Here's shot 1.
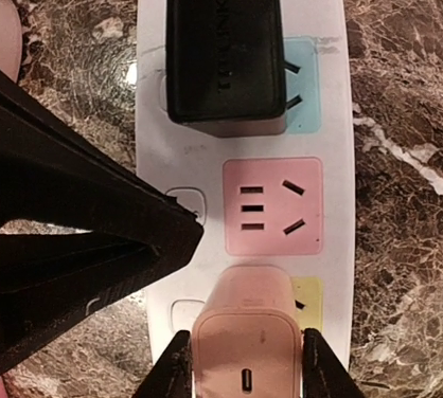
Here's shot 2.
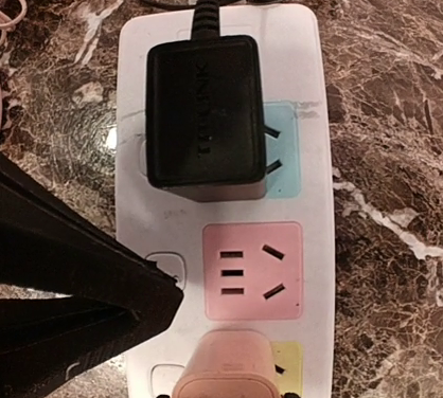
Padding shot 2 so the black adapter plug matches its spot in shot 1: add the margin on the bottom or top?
bottom
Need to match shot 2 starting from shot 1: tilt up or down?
up
